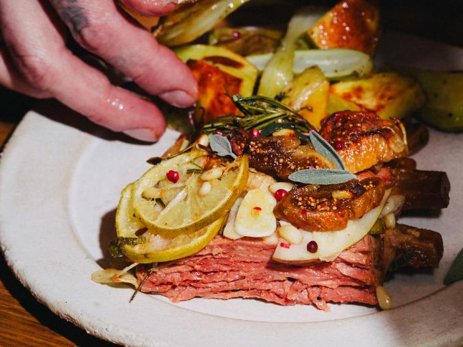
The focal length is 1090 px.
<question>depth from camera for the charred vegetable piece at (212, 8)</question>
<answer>57.4 centimeters</answer>
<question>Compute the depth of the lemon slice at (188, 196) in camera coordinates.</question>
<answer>43.6 centimeters</answer>
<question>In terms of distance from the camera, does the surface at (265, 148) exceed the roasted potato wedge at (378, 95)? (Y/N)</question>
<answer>N</answer>
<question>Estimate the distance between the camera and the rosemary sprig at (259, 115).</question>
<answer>49.3 centimeters</answer>
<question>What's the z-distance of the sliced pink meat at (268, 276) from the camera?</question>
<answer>44.3 centimeters</answer>
